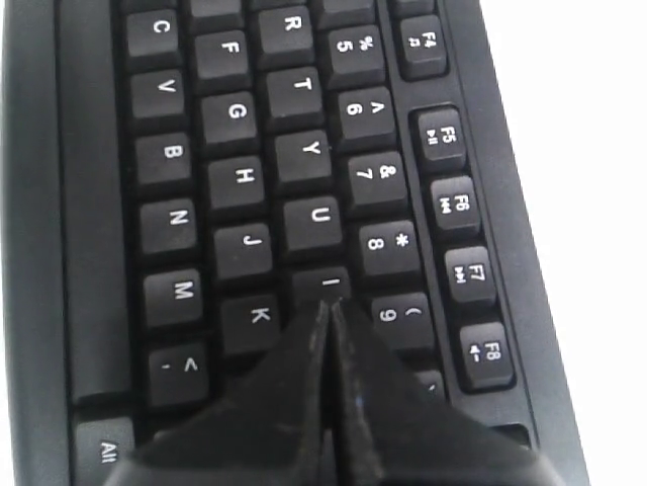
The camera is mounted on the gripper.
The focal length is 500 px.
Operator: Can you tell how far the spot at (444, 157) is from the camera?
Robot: About 0.134 metres.
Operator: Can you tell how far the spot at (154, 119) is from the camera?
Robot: About 0.139 metres.
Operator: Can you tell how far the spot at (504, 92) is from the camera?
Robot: About 0.160 metres.
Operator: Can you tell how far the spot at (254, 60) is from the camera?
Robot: About 0.143 metres.
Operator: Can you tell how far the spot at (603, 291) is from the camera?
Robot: About 0.146 metres.
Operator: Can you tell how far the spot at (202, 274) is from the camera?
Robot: About 0.131 metres.
